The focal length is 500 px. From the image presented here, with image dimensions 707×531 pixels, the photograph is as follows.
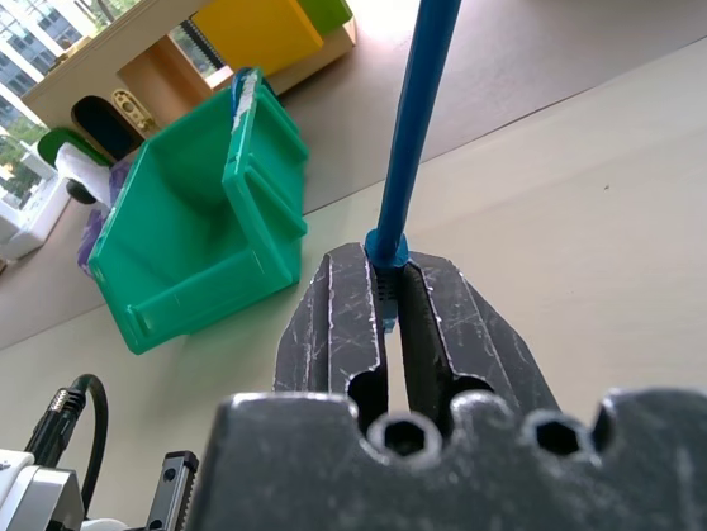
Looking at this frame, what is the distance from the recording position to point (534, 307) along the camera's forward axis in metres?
0.21

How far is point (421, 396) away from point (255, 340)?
239 mm

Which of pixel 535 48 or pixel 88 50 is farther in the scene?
pixel 88 50

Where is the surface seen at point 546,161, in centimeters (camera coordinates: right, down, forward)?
(10.1, -5.5, 26.2)

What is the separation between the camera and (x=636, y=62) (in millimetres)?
270

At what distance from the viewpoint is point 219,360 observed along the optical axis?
30.8 cm

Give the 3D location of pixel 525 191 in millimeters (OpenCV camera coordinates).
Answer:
(88, -38, 257)

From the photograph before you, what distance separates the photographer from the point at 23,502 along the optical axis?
0.14 metres

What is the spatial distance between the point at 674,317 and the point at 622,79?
152 millimetres

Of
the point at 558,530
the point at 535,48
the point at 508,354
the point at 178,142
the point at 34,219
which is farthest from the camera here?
the point at 34,219

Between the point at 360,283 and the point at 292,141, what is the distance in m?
0.32

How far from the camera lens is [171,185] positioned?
41.5cm

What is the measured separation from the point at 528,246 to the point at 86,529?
8.38 inches

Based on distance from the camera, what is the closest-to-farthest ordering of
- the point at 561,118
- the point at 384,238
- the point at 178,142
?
the point at 384,238 → the point at 561,118 → the point at 178,142

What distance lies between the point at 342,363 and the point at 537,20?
0.36 m

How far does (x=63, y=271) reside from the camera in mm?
567

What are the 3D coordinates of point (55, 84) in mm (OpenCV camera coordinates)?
(-272, -165, 442)

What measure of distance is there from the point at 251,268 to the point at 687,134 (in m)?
0.23

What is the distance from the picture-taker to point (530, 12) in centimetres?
35.3

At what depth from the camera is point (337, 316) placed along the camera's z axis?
0.235ft

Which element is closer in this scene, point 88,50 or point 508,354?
point 508,354

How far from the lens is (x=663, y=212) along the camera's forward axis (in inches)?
8.18
